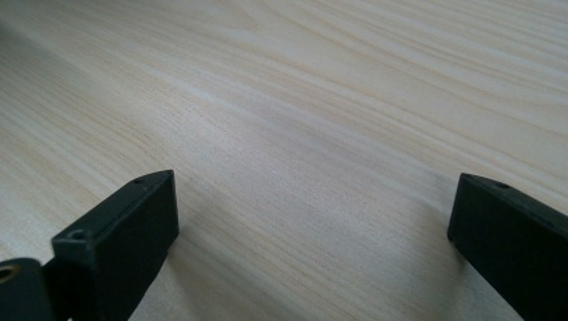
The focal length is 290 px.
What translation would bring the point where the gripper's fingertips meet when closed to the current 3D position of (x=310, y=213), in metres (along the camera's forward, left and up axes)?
(-0.009, -0.001, -0.012)

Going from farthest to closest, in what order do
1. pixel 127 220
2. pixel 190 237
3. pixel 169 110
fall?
pixel 169 110 > pixel 190 237 > pixel 127 220

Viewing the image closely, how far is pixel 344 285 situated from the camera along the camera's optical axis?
9.2cm

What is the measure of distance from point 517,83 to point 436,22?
4.9 centimetres

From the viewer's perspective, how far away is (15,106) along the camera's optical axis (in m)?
0.12

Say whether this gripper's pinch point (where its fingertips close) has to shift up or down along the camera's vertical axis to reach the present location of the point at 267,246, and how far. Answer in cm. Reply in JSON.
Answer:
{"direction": "down", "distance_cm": 2.3}

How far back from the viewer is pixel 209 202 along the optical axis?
10.5 centimetres

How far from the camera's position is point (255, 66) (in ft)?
0.44

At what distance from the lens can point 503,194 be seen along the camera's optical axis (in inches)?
2.65

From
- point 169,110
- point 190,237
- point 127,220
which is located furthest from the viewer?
point 169,110

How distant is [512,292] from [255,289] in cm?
6.7

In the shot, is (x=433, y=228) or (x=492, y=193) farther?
(x=433, y=228)

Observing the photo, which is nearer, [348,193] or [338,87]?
[348,193]

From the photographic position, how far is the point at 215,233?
0.327ft

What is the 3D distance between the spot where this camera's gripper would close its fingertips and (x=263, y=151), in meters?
0.02

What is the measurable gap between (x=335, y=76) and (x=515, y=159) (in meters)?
0.08

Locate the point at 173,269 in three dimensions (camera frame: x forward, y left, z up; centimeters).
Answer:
(9.5, 3.6, -3.6)

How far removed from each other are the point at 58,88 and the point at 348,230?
0.450 ft

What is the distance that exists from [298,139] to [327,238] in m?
0.04

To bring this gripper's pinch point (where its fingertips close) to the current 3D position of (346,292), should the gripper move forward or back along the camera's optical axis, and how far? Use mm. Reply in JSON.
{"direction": "back", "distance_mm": 21}

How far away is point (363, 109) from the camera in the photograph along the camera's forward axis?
123mm

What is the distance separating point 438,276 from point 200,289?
0.252 ft

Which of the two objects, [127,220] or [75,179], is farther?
[75,179]

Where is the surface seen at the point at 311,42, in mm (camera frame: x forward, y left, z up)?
(141, -14, 57)

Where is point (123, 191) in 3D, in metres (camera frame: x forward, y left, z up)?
(0.068, 0.038, -0.007)

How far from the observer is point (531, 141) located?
11.6cm

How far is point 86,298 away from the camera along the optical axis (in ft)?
0.17
